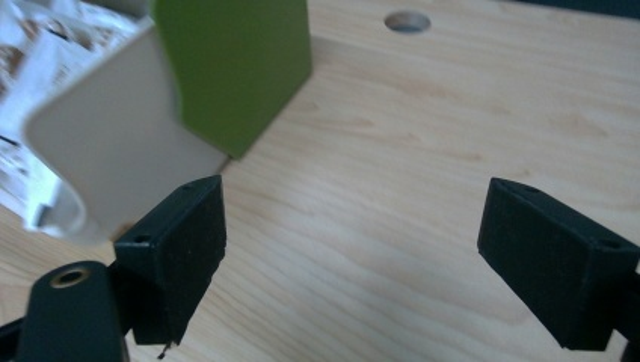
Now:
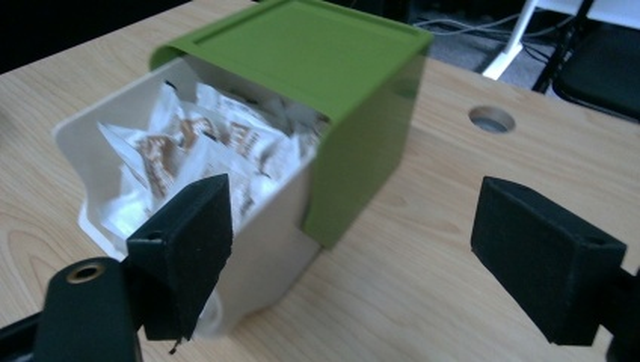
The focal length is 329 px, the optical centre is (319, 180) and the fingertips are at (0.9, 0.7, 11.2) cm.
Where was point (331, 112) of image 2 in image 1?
out of view
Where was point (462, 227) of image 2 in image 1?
[375, 120]
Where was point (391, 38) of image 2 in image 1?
out of view
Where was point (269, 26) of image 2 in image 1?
out of view
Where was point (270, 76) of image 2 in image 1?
out of view
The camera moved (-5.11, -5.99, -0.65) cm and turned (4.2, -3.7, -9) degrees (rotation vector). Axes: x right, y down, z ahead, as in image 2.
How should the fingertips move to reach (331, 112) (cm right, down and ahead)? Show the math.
In image 1: out of view, so can't triangulate
Depth ≈ 16.9 cm
Right of the camera = (x - centre x) × depth / focal length = (331 - 319) × 16.9 / 329 = 0.6 cm
Down from the camera = (y - centre y) × depth / focal length = (112 - 180) × 16.9 / 329 = -3.5 cm
Offset = (right, down, depth) - fingertips = (0.6, -3.5, 16.9) - (0.9, 0.7, 11.2) = (-0.3, -4.2, 5.7) cm
Would closing now pinch that exact spot? no
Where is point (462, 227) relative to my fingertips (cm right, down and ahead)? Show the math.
In image 1: (375, 120)
Lens distortion: small
With the camera's turn undone = (375, 120) rotated by (-4.2, 3.7, 9) degrees = (403, 155)
Shift in y = 155 - 227 = -72 px
Pixels from centre = 155 - 180 = -25 px
Depth = (focal length × move down - pixels from centre × move ahead) / shift = (329 × (-5.99) - (-25) × (-0.65)) / (-72) = (-1970.71 - 16.25) / (-72) = -1986.96 / (-72) = 27.6 cm
Right of the camera = (x - centre x) × depth / focal length = (462 - 319) × 27.6 / 329 = 12.0 cm
Down from the camera = (y - centre y) × depth / focal length = (227 - 180) × 27.6 / 329 = 3.9 cm
Offset = (right, down, depth) - fingertips = (12.0, 3.9, 27.6) - (0.9, 0.7, 11.2) = (11.1, 3.2, 16.4) cm
Would closing now pinch that exact spot? no
